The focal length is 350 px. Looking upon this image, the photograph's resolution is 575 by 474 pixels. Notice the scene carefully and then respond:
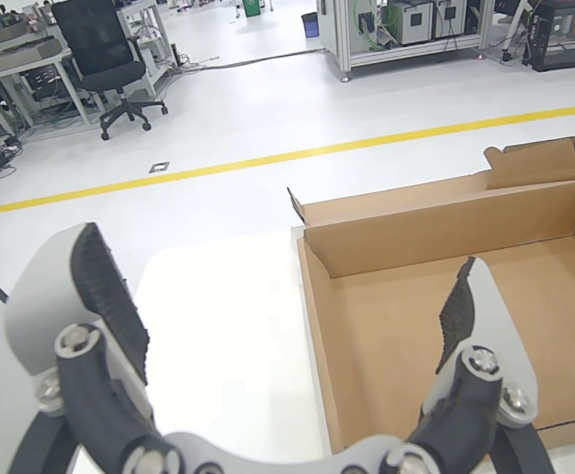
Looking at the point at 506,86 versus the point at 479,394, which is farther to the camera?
the point at 506,86

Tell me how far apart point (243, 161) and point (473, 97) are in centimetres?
161.0

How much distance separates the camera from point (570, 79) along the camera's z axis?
7.623ft

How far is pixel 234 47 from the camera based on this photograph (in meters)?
4.328

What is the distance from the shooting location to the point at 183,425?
1.020 ft

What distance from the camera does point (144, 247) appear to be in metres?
1.677

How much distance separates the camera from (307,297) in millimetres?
302

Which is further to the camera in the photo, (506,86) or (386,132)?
(506,86)

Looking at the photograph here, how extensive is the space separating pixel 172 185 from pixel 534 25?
2.863 metres

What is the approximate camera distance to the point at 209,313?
0.406 meters

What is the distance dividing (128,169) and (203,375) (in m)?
2.323

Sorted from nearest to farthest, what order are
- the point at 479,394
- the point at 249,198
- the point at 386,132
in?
the point at 479,394 < the point at 249,198 < the point at 386,132

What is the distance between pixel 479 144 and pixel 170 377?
2.028 meters

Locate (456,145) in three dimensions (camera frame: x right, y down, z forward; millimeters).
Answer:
(929, -505, 1907)

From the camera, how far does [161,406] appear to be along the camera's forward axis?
1.075ft

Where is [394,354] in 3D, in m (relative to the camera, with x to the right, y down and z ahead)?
(0.098, 0.108, 0.317)

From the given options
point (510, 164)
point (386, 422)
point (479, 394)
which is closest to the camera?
point (479, 394)

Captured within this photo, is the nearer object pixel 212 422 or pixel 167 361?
pixel 212 422

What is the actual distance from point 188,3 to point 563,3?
558.8 cm

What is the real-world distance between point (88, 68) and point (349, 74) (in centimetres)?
221.0

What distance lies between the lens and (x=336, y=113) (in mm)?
2454

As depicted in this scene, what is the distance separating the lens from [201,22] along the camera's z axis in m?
5.381

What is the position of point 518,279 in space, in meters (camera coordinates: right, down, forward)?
(0.241, 0.044, 0.360)
